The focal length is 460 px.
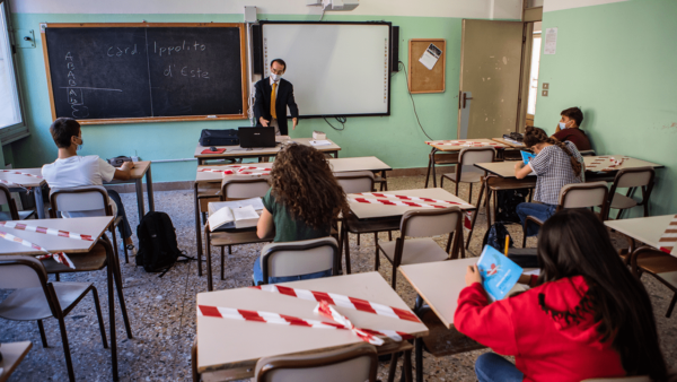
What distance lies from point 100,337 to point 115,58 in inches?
151

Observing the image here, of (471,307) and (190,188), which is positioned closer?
(471,307)

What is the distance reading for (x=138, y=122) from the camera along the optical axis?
5.63 m

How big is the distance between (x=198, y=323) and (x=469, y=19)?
562 cm

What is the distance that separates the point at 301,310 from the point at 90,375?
1376mm

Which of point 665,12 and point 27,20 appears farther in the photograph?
point 27,20

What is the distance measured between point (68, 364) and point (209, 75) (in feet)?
13.8

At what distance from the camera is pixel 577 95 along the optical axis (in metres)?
4.90

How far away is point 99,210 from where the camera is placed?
3.18m

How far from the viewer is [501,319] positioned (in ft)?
4.25

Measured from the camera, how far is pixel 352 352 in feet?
4.08

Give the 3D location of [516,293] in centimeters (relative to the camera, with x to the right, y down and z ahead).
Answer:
(65, 37, 169)

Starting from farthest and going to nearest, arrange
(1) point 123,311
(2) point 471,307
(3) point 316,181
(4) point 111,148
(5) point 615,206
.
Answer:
(4) point 111,148, (5) point 615,206, (1) point 123,311, (3) point 316,181, (2) point 471,307

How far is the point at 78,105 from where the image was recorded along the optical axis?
5438 millimetres

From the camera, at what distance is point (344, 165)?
4.13 meters

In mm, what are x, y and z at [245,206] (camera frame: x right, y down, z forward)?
(-571, 93, 2828)

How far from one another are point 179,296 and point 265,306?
169cm

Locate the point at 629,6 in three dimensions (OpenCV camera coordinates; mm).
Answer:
(2681, -1703, 4258)

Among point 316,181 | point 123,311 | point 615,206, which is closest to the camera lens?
point 316,181

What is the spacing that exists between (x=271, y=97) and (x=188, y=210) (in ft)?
5.45

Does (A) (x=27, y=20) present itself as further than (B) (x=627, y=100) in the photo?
Yes

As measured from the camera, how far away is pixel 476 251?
3.88 meters

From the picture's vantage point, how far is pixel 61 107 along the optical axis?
17.7ft
